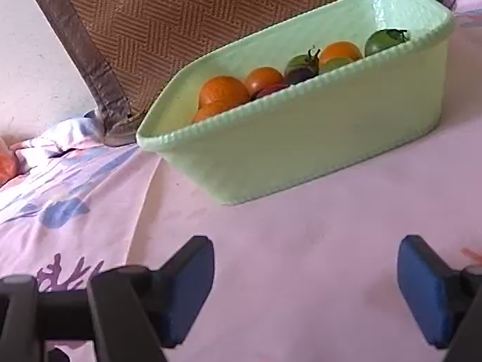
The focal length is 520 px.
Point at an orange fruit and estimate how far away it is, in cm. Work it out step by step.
Position in the image: (228, 90)
Opposite edges: (200, 90), (249, 93)
Span in the image = √((249 - 200)² + (93 - 90)²) = 49 px
True span ≈ 3.2 cm
Distance from the camera = focal length · true span / span in the image = 520 · 3.2 / 49 = 34.0 cm
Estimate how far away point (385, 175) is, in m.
0.238
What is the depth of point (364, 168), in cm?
25.1
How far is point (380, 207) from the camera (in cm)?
21.9
